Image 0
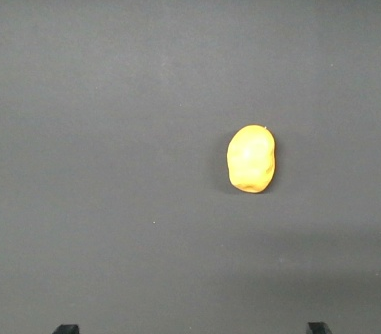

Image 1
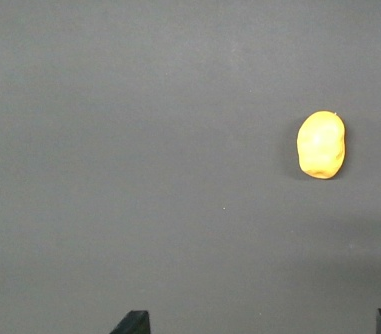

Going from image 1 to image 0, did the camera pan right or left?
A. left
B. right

B

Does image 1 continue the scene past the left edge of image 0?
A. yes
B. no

A

